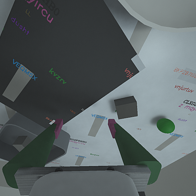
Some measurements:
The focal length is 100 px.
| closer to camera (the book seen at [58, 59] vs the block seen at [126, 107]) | the book |
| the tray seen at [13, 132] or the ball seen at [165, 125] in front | the ball |
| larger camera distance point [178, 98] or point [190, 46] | point [178, 98] |
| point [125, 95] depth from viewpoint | 0.175 m |
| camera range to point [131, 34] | 0.123 m |
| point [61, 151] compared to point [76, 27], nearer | point [76, 27] |
